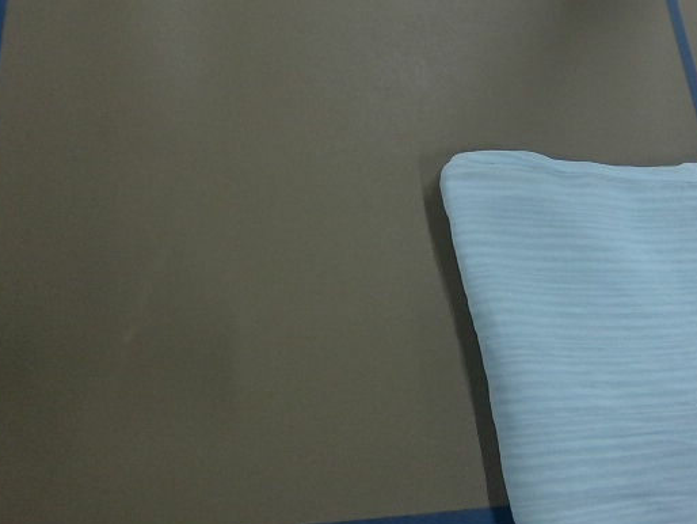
Between the spot at pixel (x=174, y=303) and the spot at pixel (x=303, y=40), the one closer to the camera is the spot at pixel (x=174, y=303).
A straight line from the spot at pixel (x=553, y=342) to the spot at pixel (x=303, y=40) would be 200 mm long.
The spot at pixel (x=357, y=302) and the spot at pixel (x=250, y=296) sit about 48 mm from each other.
In camera coordinates, the spot at pixel (x=357, y=302) has a depth of 289 mm.
The direct distance between the spot at pixel (x=174, y=303) and the spot at pixel (x=292, y=240) works out to 59 mm.
The spot at pixel (x=292, y=240) is at a depth of 290 mm.
From where the picture was taken, the spot at pixel (x=232, y=254) is about 281 mm away.
The distance between the lens and the spot at pixel (x=250, y=296) is 277 mm.
